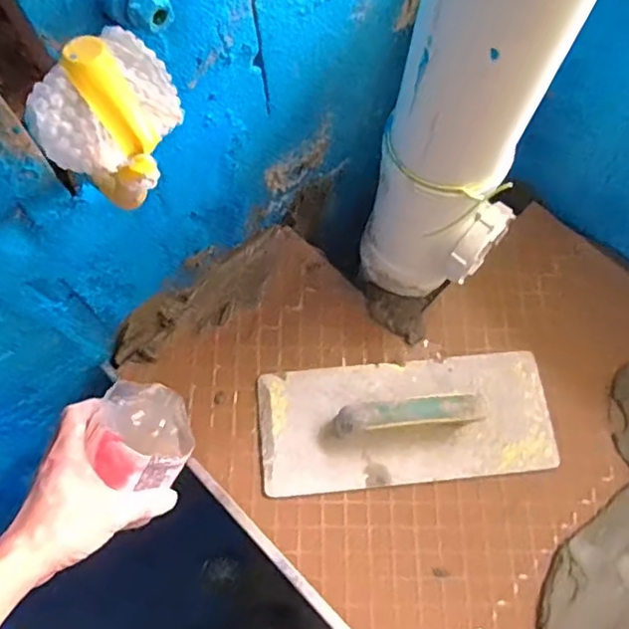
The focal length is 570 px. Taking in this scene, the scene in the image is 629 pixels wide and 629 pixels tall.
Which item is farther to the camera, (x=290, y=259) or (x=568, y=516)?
(x=290, y=259)

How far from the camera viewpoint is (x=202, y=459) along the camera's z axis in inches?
25.53

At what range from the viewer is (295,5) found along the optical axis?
1.572 feet

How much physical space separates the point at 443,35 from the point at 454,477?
460 millimetres

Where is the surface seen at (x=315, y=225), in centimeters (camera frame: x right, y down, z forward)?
(0.2, -12.8, 82.1)

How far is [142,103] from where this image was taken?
28.4cm

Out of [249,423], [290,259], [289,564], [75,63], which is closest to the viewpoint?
[75,63]

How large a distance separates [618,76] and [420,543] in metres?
0.550

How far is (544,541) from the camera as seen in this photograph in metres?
0.626

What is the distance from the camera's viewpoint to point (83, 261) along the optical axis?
516 mm

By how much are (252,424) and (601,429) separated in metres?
0.412

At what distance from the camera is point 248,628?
1.206 m

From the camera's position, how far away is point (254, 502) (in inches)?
24.81

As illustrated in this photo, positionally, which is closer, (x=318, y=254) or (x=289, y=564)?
(x=289, y=564)

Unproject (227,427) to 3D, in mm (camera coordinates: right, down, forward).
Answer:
(-101, 130, 661)

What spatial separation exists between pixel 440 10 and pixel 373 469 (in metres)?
0.464

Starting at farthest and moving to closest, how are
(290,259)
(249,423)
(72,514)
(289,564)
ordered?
1. (290,259)
2. (249,423)
3. (289,564)
4. (72,514)

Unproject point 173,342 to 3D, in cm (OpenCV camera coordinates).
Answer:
(-17.0, 3.4, 69.1)

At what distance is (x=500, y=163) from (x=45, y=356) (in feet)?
1.547

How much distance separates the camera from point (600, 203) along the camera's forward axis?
0.730 m

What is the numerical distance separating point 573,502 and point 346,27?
56.3 cm

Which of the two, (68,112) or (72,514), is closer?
(68,112)

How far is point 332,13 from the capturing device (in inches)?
20.65
